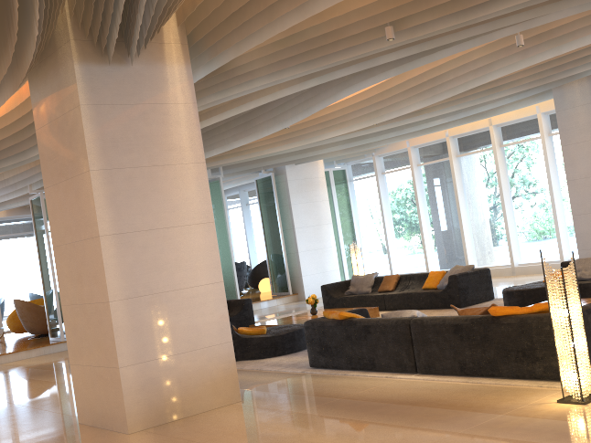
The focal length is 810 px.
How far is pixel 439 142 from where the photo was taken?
792 inches

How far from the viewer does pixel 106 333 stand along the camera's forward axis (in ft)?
25.7

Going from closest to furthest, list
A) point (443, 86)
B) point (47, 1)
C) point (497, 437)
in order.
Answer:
point (497, 437)
point (47, 1)
point (443, 86)

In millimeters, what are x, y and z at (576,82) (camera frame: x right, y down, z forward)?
(4871, -2410, 13779)

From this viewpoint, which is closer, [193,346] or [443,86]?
[193,346]

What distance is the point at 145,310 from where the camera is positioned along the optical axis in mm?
7918

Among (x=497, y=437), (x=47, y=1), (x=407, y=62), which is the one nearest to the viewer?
(x=497, y=437)

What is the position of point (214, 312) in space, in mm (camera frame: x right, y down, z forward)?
(-822, 934, 8353)

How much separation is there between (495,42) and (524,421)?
6.71 metres

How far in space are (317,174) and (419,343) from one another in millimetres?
13645

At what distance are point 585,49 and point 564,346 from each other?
7.28m

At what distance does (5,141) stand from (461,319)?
8.29 meters

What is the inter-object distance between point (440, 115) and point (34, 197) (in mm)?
8905

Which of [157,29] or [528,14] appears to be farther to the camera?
[528,14]

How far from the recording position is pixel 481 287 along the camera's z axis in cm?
1374

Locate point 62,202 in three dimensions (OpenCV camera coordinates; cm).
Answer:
(-235, -20, 838)

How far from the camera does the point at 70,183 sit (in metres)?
8.15

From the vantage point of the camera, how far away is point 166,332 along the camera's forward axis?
8025mm

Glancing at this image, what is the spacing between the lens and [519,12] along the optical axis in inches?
333

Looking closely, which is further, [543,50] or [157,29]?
[543,50]

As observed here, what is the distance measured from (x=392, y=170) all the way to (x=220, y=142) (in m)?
7.02

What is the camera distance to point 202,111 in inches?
486

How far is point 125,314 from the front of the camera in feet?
25.6
